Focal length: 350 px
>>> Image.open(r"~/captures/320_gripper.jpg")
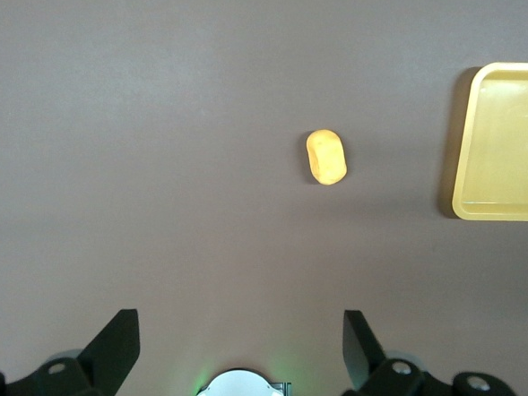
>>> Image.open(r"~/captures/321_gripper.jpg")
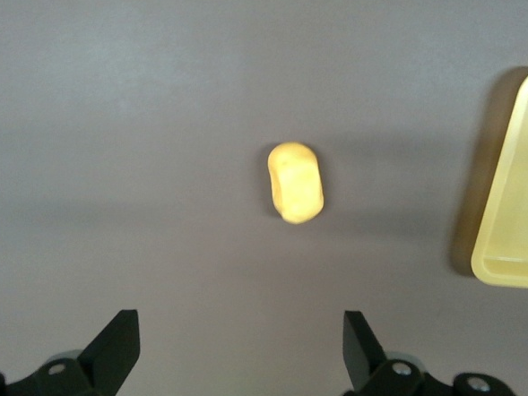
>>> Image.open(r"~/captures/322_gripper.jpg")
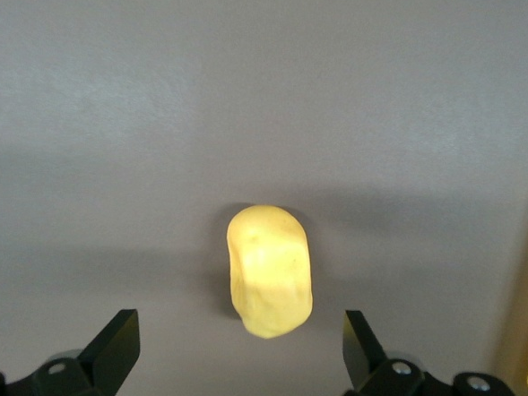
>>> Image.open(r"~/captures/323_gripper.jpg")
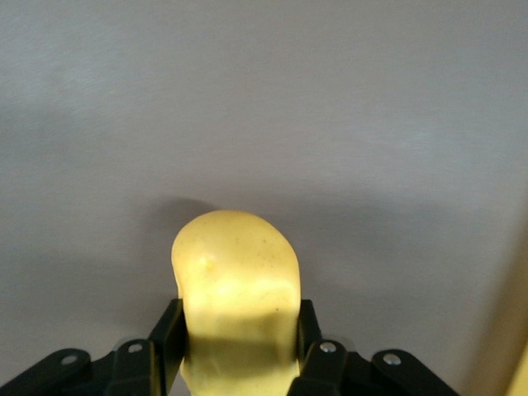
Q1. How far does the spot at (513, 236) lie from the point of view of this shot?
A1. 20.3 centimetres

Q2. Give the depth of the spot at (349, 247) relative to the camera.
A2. 19.2 centimetres

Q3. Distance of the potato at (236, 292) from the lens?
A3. 13.0 centimetres

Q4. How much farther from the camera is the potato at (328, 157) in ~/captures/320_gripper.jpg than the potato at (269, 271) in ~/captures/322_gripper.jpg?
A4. 35.4 centimetres

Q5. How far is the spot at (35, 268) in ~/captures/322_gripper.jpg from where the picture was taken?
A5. 25.7 centimetres

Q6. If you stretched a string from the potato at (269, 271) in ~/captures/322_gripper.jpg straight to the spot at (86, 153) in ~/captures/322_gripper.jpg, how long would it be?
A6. 15.7 centimetres

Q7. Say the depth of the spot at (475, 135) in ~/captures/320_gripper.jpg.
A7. 60.0 centimetres

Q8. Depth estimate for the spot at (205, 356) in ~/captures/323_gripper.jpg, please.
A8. 13.3 centimetres

